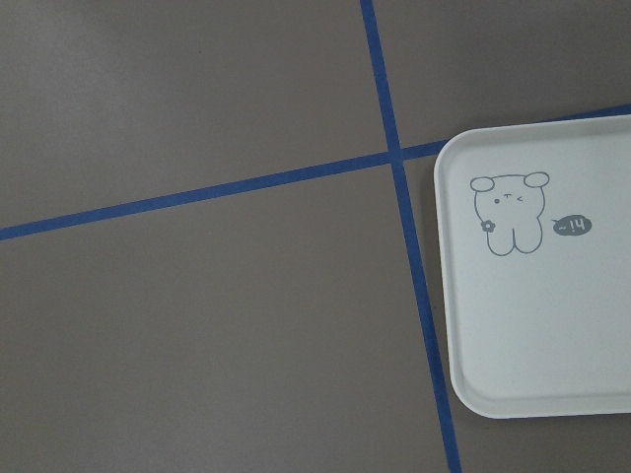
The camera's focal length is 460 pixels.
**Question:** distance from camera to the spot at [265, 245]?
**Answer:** 38.0 cm from the camera.

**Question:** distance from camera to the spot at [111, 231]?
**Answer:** 39.3 cm from the camera.

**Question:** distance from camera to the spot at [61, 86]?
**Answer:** 40.0 cm from the camera.

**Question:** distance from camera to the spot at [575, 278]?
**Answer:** 35.3 cm from the camera.

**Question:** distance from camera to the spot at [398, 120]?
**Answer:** 37.0 cm from the camera.

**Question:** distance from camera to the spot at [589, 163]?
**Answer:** 35.4 cm from the camera.

